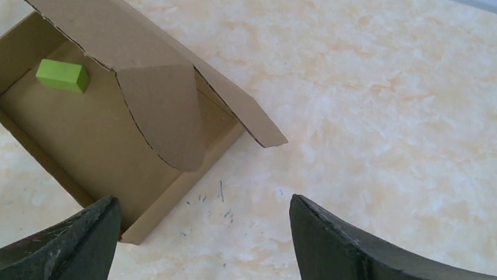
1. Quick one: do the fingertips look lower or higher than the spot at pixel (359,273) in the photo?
Higher.
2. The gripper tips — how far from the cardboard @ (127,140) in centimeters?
26.4 cm.
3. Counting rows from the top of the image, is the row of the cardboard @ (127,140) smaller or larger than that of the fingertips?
Smaller.
